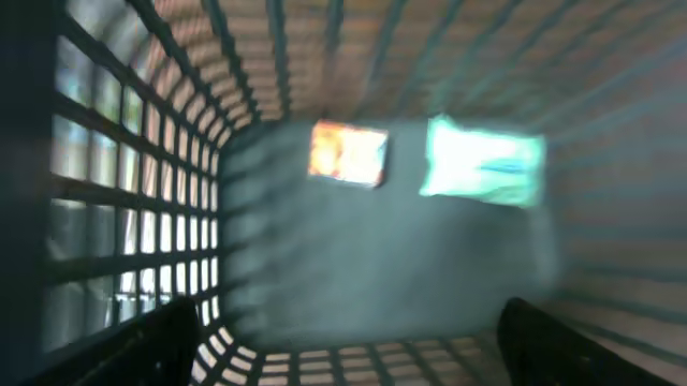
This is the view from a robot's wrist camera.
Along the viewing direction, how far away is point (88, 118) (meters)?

about 0.164 meters

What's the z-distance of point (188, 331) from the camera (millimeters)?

about 90 millimeters

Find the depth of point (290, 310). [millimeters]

about 348 millimeters

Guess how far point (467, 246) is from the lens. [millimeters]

about 378 millimeters

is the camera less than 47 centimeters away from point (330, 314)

yep

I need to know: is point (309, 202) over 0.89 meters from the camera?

nope

